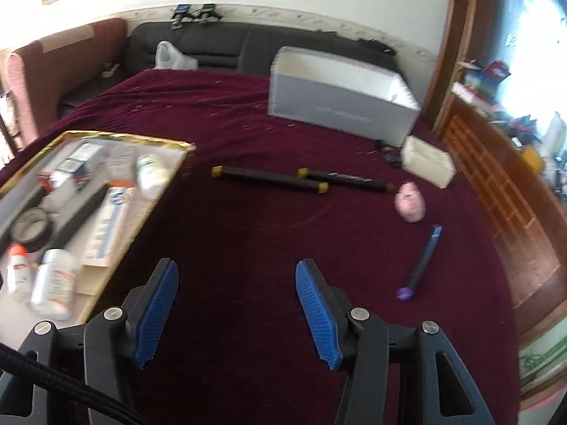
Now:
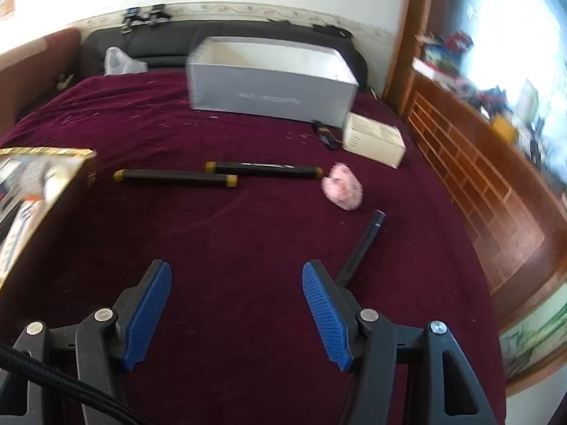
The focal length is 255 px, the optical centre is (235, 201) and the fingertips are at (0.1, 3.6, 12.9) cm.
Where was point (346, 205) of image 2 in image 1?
[413, 218]
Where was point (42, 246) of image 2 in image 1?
[147, 234]
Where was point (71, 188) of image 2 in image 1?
[175, 179]
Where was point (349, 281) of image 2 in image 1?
[418, 283]
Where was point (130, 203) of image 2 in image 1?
[227, 199]
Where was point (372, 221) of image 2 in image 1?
[430, 234]
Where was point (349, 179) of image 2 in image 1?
[417, 197]
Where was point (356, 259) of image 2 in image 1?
[420, 266]
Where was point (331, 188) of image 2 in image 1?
[402, 203]
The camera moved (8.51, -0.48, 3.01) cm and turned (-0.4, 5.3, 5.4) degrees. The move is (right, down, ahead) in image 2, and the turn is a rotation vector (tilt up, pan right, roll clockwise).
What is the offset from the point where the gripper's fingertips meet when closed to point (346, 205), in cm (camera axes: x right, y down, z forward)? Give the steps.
In image 1: (413, 218)
Lens distortion: too large to triangulate
Estimated depth ≈ 27.1 cm
Right of the camera ≈ 12.6 cm
Down from the camera ≈ 0.4 cm
From the fingertips = (right, down, depth) - fingertips = (12.6, 0.4, 27.1) - (0.1, 3.6, 12.9) = (12.5, -3.2, 14.2) cm
Is that point where the fingertips would close? no
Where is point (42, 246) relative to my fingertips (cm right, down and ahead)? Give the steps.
In image 1: (147, 234)
Lens distortion: too large to triangulate
Estimated depth ≈ 19.4 cm
Right of the camera ≈ -18.9 cm
Down from the camera ≈ 4.4 cm
From the fingertips = (right, down, depth) - fingertips = (-18.9, 4.4, 19.4) - (0.1, 3.6, 12.9) = (-19.0, 0.8, 6.5) cm
Is that point where the fingertips would close? no
